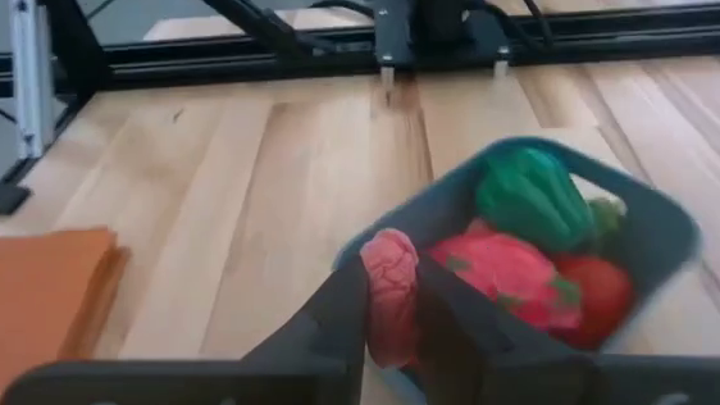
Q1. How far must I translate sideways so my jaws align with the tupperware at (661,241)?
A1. 135mm right or so.

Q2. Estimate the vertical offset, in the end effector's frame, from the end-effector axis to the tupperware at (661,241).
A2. Shift 31mm down.

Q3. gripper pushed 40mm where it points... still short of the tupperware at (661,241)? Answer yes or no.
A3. Yes.

